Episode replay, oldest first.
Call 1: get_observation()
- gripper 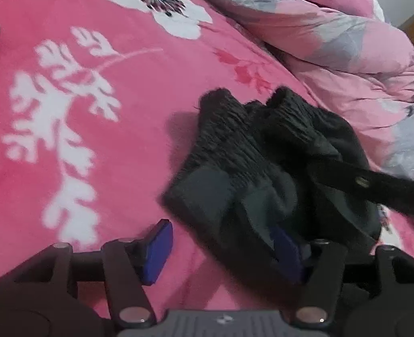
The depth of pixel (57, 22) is 8 in.
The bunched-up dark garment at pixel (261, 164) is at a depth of 7 in.
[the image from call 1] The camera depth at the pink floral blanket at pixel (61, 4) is 9 in.
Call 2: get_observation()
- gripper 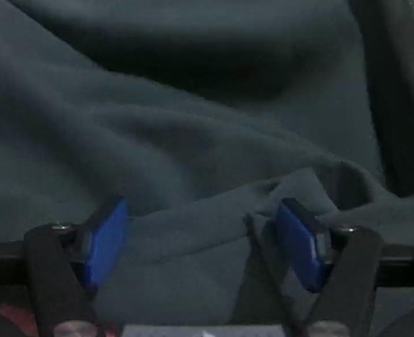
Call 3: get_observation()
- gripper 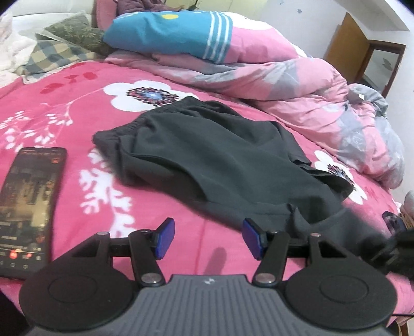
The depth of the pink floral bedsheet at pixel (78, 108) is 11 in.
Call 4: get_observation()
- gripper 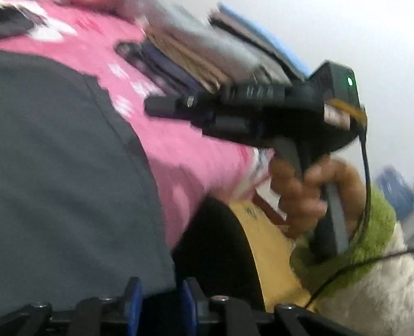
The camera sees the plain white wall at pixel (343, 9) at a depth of 53 in.
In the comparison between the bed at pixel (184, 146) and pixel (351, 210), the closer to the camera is pixel (351, 210).
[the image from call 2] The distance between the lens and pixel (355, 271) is 3 in.
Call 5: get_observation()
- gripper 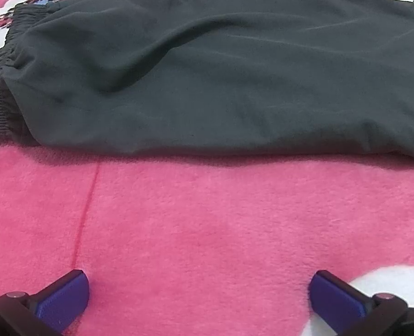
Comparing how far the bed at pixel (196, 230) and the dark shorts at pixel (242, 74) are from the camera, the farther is the dark shorts.
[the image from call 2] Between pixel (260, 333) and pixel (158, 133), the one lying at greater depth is pixel (158, 133).
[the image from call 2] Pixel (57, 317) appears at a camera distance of 3 in.
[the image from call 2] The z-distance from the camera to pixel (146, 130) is 7 in.
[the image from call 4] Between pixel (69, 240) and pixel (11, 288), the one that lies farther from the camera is pixel (69, 240).
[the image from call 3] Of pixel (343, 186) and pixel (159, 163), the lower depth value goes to pixel (159, 163).
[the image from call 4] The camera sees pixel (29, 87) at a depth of 9 in.
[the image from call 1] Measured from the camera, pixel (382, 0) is 73 in away.
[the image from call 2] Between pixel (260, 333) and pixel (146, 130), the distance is 5 in.
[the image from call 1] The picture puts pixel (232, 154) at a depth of 7 in.
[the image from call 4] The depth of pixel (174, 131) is 14 in.
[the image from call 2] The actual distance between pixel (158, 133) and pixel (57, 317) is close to 5 in.
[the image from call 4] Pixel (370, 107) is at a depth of 56 in.
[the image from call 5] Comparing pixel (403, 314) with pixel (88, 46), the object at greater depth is pixel (88, 46).
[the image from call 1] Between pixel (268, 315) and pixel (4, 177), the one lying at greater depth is pixel (4, 177).
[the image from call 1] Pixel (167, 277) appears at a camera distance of 6 in.
